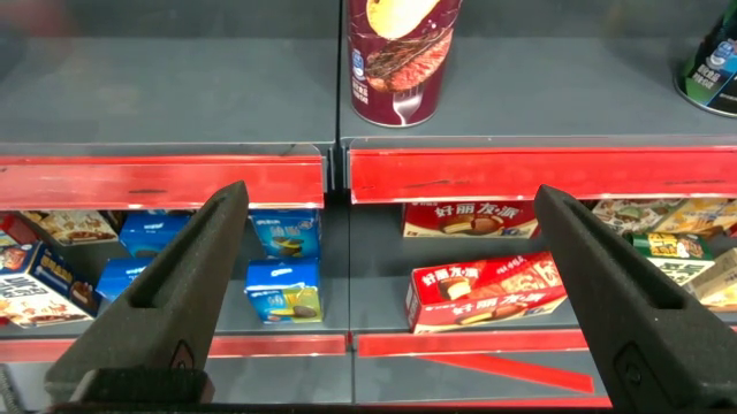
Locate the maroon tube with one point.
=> (402, 58)
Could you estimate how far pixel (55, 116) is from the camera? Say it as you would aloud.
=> two hundred sixty-four millimetres
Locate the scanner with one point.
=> not in the image
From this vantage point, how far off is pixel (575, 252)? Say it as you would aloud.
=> one hundred millimetres
